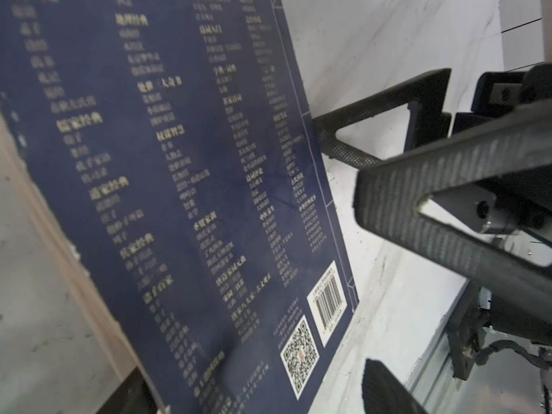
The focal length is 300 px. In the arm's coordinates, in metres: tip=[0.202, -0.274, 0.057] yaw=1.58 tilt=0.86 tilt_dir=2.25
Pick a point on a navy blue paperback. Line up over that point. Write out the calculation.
Navy blue paperback: at (182, 167)
Where the gripper would land: (228, 358)
Offset right in the picture ≈ -0.017 m
Offset up in the picture ≈ 0.062 m
Picture right, in the arm's axes = (cos(yaw), sin(yaw)) = (cos(1.58), sin(1.58)) = (-0.009, 1.000)
Picture up, in the arm's axes = (-sin(yaw), cos(yaw)) = (-1.000, -0.009)
Move = offset right × picture right + offset up × picture up = -0.017 × (-0.009, 1.000) + 0.062 × (-1.000, -0.009) = (-0.062, -0.018) m
Goal = tip + move = (0.202, -0.274) + (-0.062, -0.018) = (0.140, -0.292) m
Length of the move = √((-0.062)² + (-0.018)²) = 0.065 m
Lined up to begin with (within 0.02 m)? 0.065 ≥ 0.02, so no
